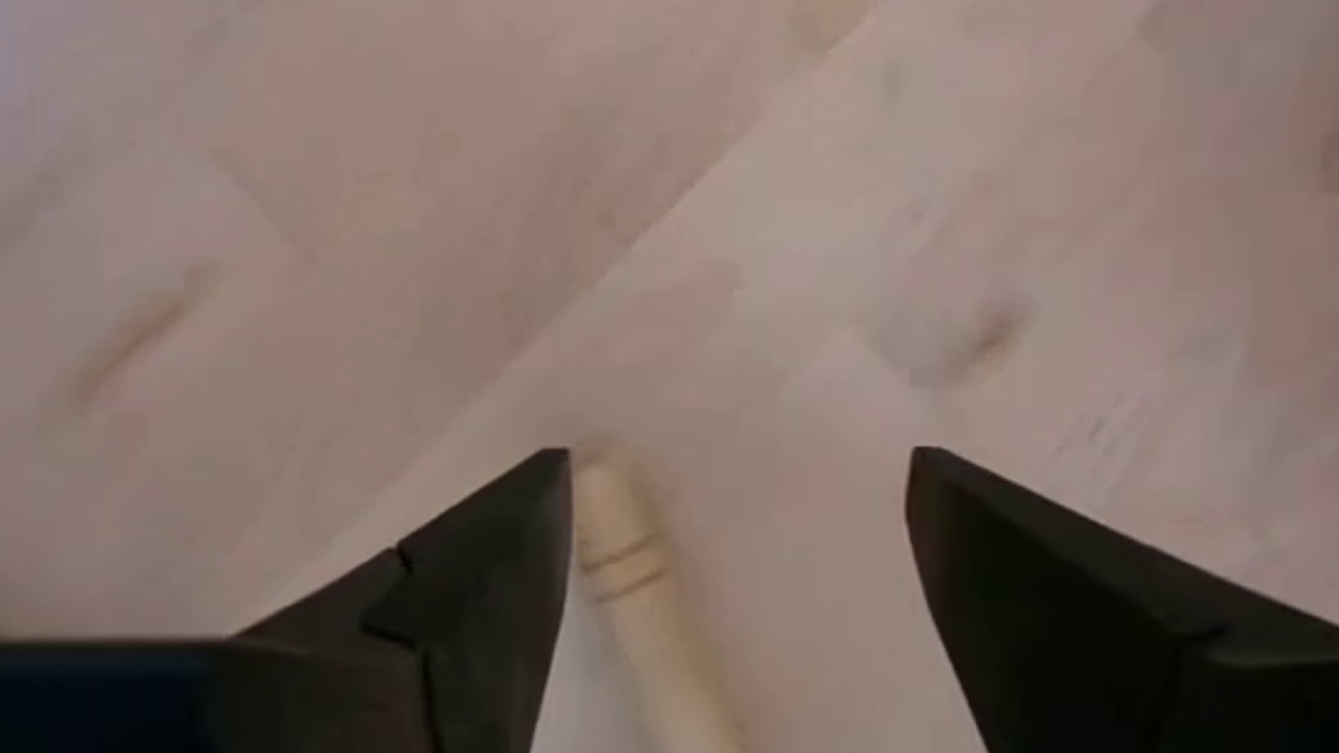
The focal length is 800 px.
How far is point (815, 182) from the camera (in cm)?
18.3
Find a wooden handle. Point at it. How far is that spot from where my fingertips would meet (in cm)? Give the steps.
Where the fingertips would meet: pixel (736, 476), depth ≈ 10.9 cm
Wooden handle: pixel (624, 562), depth ≈ 17.7 cm
Forward = object depth - fingertip depth = 17.7 - 10.9 = 6.8 cm
Right of the fingertips ≈ -1.8 cm
Down from the fingertips ≈ 3.1 cm
Distance = sqrt(forward^2 + right^2 + down^2) = sqrt(6.8^2 + (-1.8)^2 + 3.1^2) = 7.7 cm
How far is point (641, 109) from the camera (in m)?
0.184
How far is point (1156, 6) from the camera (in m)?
0.184
